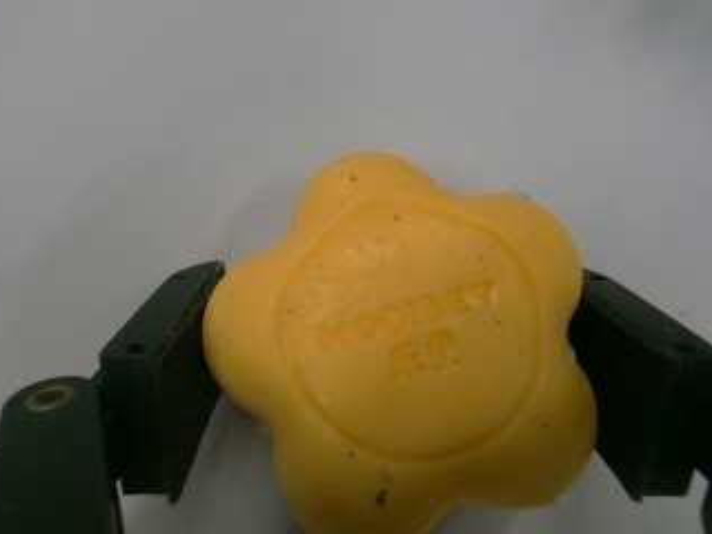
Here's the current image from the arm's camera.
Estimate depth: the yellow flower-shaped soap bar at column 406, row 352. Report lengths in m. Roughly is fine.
0.06

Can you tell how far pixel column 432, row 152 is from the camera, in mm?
118

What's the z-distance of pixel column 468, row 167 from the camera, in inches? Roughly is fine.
5

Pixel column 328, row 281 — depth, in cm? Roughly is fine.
7

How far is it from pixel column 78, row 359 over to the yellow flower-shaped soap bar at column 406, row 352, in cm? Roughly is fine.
8

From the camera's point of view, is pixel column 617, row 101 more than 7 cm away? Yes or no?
yes

